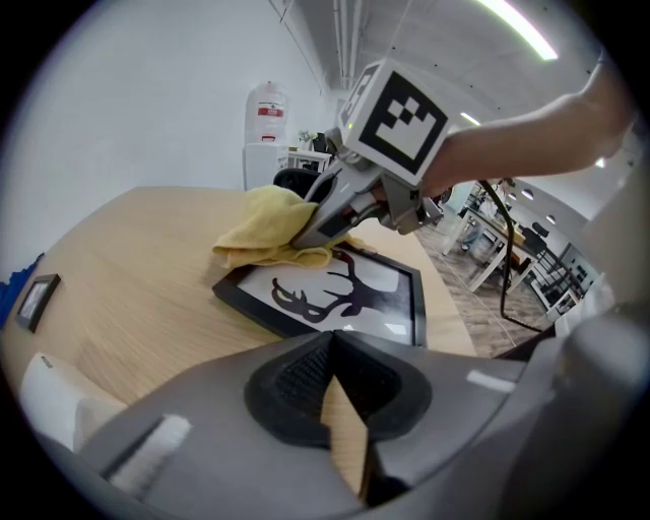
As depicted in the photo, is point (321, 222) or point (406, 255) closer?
point (321, 222)

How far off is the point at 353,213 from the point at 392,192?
1.73 inches

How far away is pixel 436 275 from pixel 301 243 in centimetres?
21.2

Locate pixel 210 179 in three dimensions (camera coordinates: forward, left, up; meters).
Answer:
(0.772, 0.729, 0.504)

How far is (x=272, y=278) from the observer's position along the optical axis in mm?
154

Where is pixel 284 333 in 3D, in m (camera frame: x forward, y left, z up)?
(0.111, 0.032, -0.059)

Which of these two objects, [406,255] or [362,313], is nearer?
[362,313]

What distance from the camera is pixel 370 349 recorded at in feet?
0.26

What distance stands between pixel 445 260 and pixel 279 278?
2383 mm

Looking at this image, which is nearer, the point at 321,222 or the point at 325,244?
the point at 321,222

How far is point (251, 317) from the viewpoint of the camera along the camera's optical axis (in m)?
0.12

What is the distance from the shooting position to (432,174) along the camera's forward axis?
10.9 cm

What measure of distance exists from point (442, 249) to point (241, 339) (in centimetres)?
269.4

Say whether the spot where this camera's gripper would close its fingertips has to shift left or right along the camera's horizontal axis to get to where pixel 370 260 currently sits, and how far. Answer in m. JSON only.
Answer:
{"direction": "right", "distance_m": 0.052}

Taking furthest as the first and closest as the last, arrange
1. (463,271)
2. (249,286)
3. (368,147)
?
(463,271)
(249,286)
(368,147)

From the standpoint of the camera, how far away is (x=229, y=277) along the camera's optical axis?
0.14 metres

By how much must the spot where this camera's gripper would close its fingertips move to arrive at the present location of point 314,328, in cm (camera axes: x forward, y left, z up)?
(0.9, 1.8, -0.4)

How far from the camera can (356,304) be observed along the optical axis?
148 millimetres

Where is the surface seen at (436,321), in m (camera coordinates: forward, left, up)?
(0.149, -0.129, -0.074)

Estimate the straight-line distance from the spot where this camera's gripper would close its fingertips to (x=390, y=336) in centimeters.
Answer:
5.6

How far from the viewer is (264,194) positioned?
0.15m

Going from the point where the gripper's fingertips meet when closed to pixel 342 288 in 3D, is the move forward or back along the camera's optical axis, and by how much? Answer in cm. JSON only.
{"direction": "forward", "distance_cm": 5.0}

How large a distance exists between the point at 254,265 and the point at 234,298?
48 mm

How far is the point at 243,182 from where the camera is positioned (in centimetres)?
112.5

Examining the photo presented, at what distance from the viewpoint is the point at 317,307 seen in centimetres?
13.9

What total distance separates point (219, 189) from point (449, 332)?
0.55m

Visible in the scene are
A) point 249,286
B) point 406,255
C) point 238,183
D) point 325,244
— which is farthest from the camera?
point 238,183
